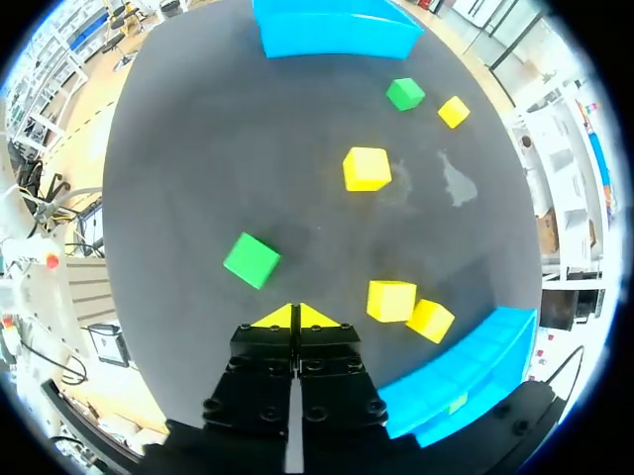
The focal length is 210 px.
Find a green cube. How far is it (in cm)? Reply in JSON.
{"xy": [252, 259], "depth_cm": 14.4}
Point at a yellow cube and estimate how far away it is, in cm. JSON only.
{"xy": [390, 297], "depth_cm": 14.5}
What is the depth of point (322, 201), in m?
0.18
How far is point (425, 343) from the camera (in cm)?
16.8
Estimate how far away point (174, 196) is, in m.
0.18
